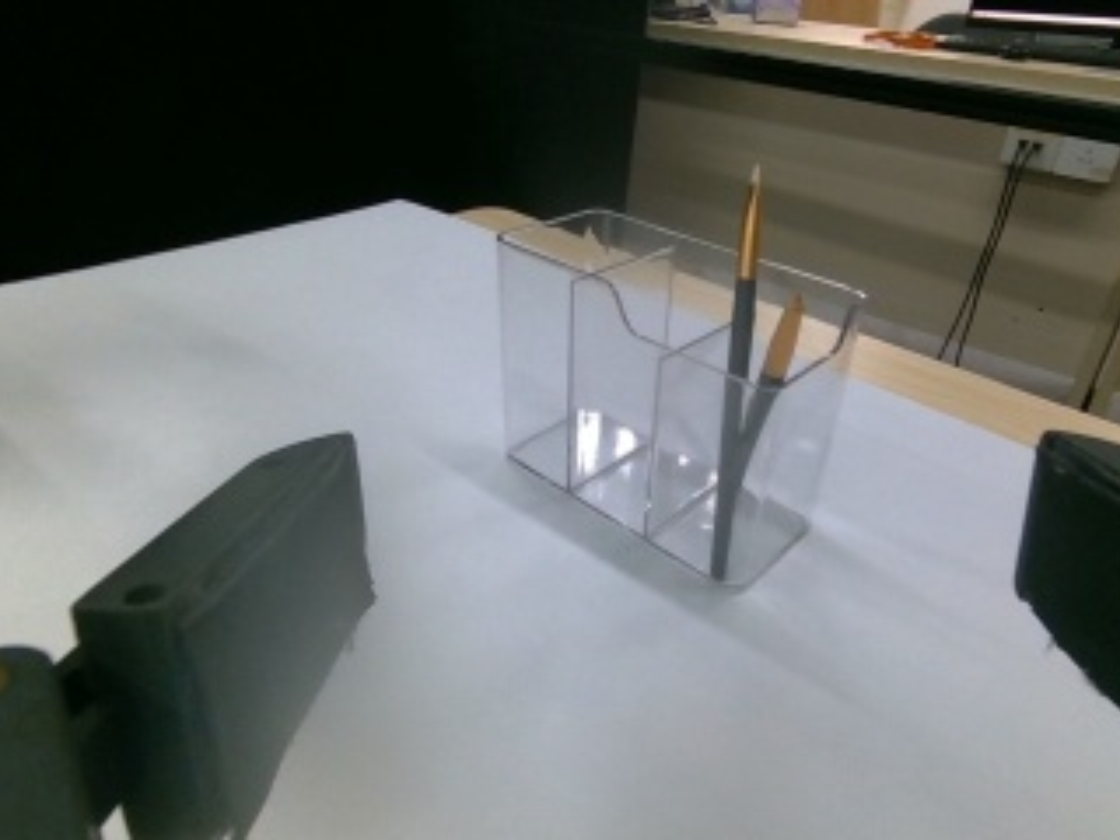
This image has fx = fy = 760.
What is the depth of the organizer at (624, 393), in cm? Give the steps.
Actual size ≈ 13.2 cm
Edge pixels: (500, 344), (827, 448)
Size in the image = √((827 − 500)² + (448 − 344)²) = 343 px
Depth = focal length × actual size ÷ size in the image = 760 × 13.2 ÷ 343 = 29.2 cm
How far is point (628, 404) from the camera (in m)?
0.269
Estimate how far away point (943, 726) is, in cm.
22.7
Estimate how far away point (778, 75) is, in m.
1.111
